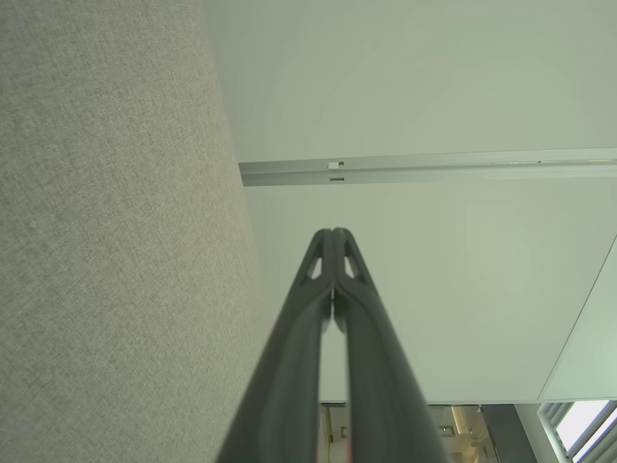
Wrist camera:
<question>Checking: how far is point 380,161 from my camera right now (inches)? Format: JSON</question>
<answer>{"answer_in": 27.6}</answer>
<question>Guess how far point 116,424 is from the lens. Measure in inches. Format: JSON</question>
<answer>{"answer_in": 7.6}</answer>
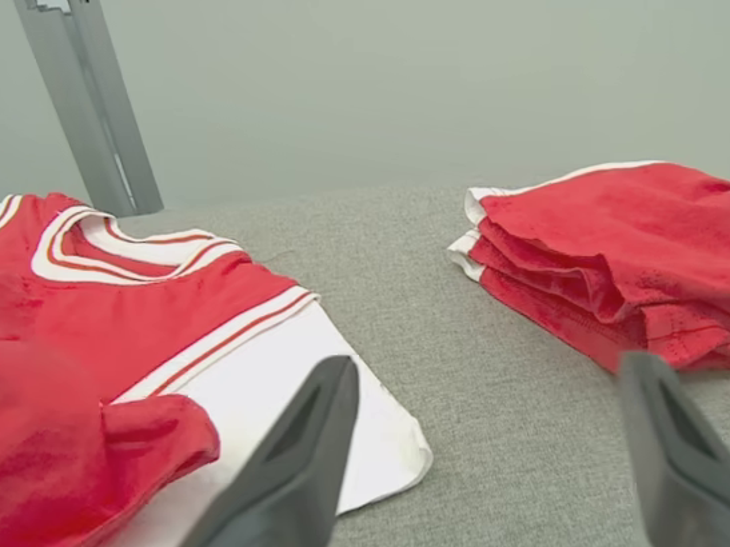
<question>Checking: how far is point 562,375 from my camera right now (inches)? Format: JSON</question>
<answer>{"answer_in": 10.8}</answer>
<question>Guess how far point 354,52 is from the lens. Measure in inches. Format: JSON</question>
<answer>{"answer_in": 29.3}</answer>
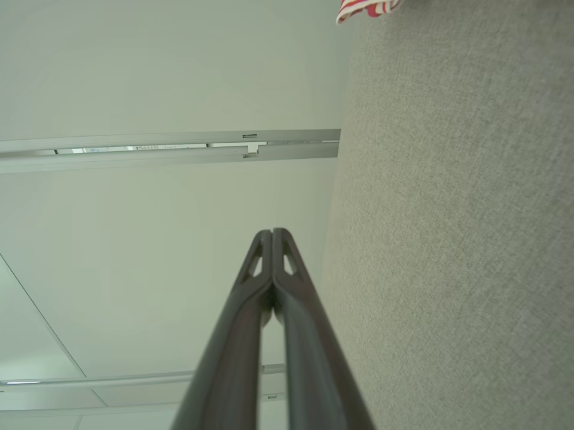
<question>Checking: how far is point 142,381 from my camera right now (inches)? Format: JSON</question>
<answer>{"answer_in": 46.4}</answer>
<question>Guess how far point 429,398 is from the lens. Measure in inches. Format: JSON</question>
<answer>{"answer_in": 8.3}</answer>
